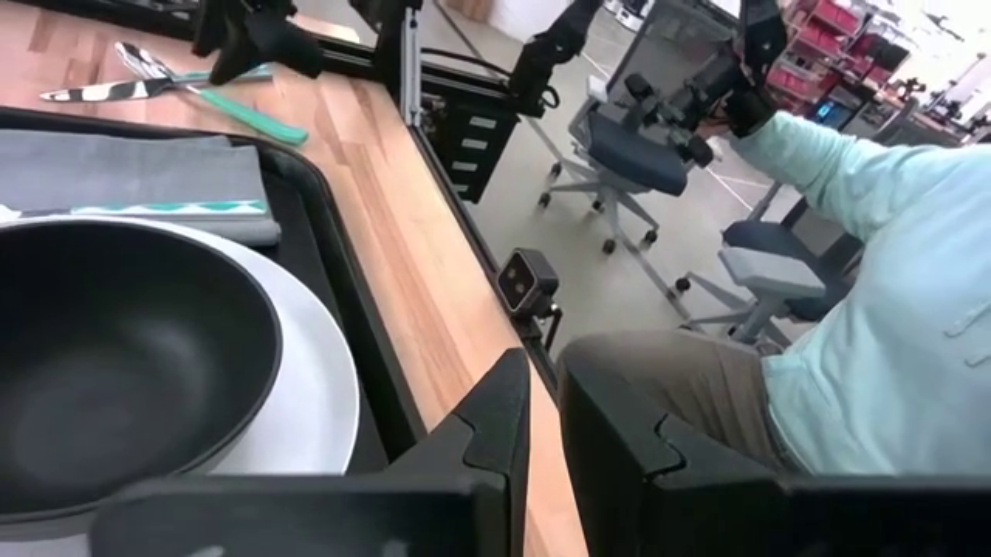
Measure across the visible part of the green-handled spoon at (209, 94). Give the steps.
True size ≈ 20.8 cm
Edges: (115, 47), (303, 141)
Apparent size = √((303 − 115)² + (141 − 47)²) = 210 px
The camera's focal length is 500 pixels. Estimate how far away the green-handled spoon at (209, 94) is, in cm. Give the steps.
Distance from the camera = focal length × true size ÷ apparent size = 500 × 20.8 ÷ 210 = 49.5 cm
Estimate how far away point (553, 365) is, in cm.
43.7
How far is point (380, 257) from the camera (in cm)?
44.8
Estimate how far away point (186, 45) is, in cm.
56.6
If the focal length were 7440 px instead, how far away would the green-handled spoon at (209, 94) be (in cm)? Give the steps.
Distance from the camera = focal length × true size ÷ apparent size = 7440 × 20.8 ÷ 210 = 736.9 cm
